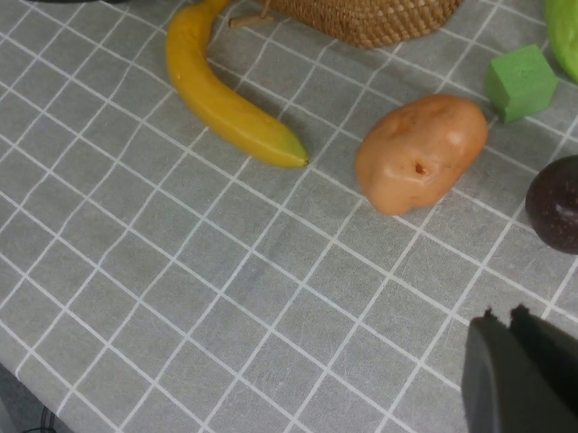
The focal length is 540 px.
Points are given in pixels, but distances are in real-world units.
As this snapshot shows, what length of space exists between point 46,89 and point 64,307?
8.12 inches

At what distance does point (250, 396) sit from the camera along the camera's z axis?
373 millimetres

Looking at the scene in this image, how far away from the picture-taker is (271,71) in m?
0.46

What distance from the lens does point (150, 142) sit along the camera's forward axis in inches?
18.07

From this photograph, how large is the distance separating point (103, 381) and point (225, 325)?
98 mm

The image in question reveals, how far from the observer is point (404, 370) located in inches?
14.16

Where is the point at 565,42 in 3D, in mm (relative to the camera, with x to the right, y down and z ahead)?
(194, -122, 386)

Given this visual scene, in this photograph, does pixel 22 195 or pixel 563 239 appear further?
pixel 22 195

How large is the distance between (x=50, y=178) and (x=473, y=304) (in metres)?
0.35

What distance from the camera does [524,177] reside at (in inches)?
15.26

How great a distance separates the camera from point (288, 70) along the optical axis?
0.46 metres

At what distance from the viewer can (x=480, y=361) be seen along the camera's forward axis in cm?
9.4

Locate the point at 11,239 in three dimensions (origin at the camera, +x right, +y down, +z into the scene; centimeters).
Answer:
(-22.9, 1.9, 45.4)

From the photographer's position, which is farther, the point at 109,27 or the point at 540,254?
the point at 109,27

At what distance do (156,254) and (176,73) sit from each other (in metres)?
0.14

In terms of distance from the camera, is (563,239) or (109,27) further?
(109,27)

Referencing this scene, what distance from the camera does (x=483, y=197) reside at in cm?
38.8

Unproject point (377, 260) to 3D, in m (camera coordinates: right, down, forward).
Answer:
(0.063, 0.032, 0.388)

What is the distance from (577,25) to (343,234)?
0.706ft

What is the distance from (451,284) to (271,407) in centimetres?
14.8

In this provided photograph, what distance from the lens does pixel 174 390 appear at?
384 millimetres
